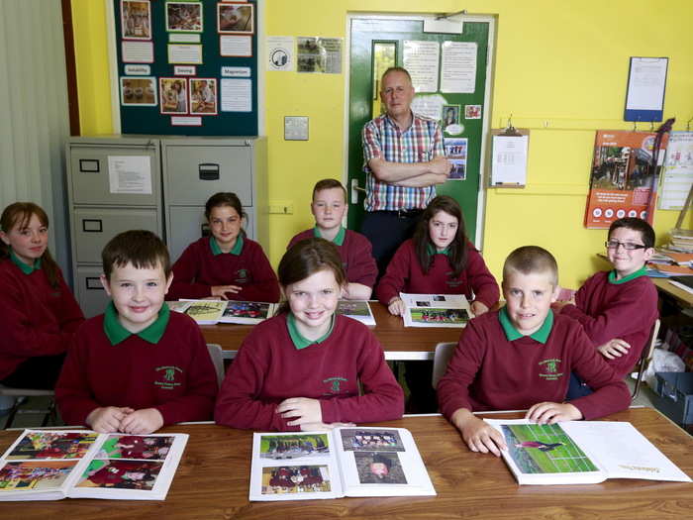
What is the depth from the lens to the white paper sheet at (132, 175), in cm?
368.6
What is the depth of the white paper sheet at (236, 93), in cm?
418.0
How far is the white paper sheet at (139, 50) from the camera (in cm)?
412.5
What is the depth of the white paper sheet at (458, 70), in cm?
420.7
